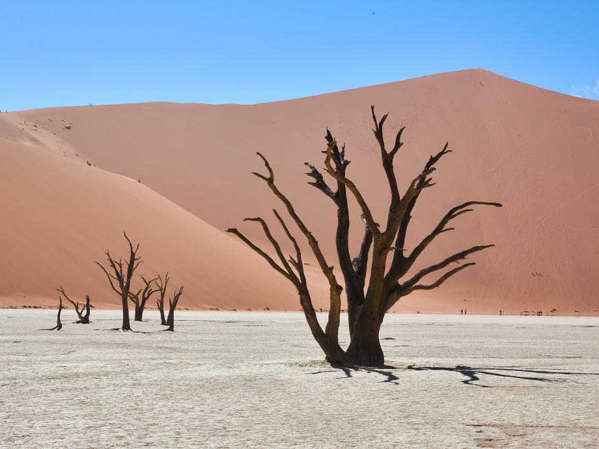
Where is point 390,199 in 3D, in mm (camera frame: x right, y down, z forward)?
(7508, -2072, 68225)

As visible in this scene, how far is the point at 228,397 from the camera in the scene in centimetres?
737

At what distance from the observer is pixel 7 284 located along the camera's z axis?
1501 inches

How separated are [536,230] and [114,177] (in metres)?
32.1

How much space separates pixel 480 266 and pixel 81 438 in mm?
58396

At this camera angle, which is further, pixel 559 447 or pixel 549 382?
pixel 549 382

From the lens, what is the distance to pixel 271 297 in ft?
154

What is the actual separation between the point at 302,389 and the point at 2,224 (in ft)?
120

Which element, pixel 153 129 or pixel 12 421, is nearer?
pixel 12 421

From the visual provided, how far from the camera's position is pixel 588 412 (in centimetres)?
657

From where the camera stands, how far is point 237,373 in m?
9.40

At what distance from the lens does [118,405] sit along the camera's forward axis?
6771 millimetres

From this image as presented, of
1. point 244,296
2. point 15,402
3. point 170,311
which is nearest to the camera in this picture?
point 15,402

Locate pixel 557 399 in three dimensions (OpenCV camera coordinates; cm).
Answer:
(228, 155, 730)

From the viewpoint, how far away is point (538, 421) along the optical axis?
6.07 m

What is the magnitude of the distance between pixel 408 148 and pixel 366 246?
6267 centimetres

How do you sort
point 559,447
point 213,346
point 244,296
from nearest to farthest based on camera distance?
point 559,447 < point 213,346 < point 244,296

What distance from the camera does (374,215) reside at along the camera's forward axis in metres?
64.9

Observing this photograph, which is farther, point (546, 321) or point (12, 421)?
point (546, 321)

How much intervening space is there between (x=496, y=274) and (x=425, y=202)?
1023 centimetres

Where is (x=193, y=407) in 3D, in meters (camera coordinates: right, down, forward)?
(-0.87, 1.50, 6.74)

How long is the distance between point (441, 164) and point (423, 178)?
2470 inches

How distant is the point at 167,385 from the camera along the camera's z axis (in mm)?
8140
